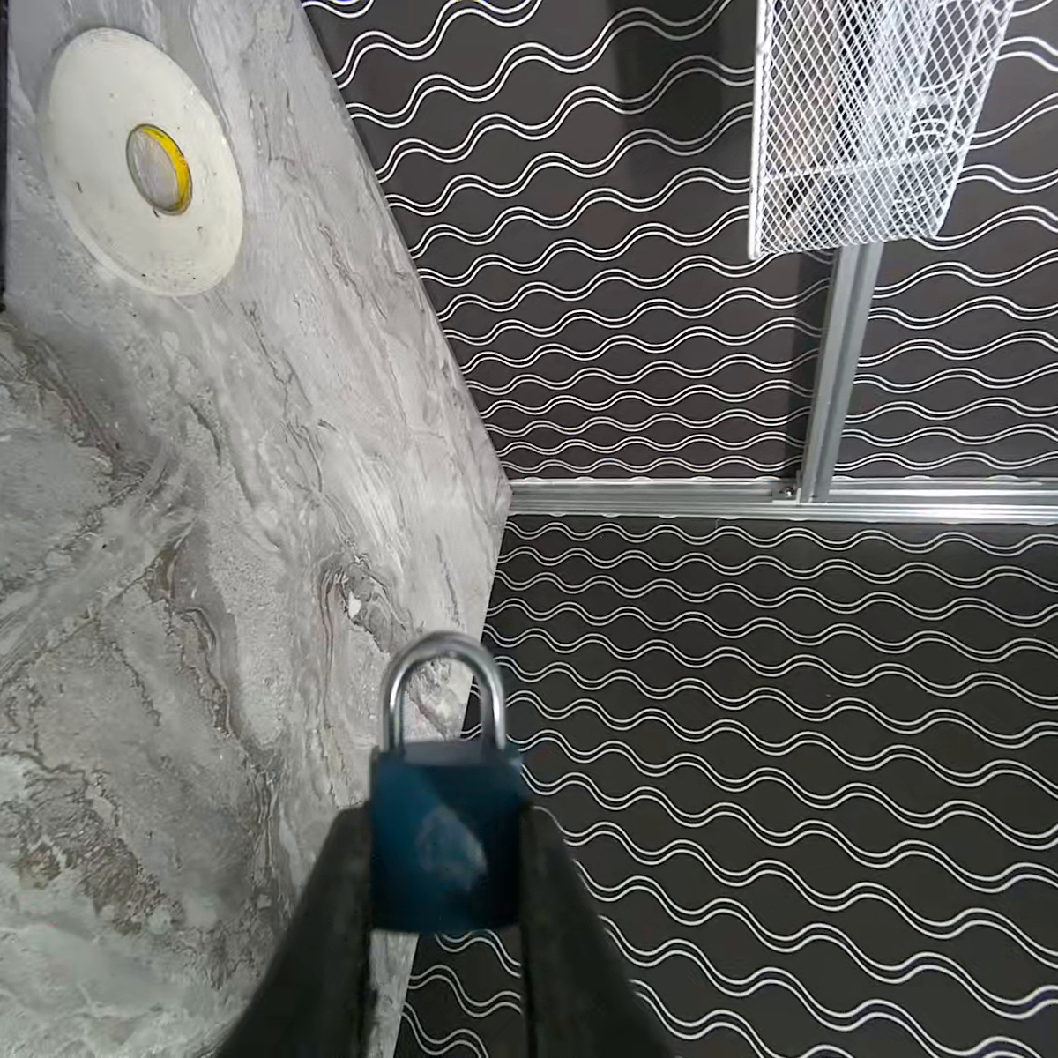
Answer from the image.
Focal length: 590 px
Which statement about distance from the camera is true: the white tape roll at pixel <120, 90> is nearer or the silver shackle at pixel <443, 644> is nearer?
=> The silver shackle is nearer
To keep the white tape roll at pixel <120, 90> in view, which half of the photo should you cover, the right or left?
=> Right
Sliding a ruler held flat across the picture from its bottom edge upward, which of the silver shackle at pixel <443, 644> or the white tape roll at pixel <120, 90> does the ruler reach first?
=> The silver shackle
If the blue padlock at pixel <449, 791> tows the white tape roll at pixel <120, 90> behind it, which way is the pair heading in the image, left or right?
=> Right
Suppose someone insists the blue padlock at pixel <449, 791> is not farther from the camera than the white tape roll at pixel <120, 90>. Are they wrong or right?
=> Right
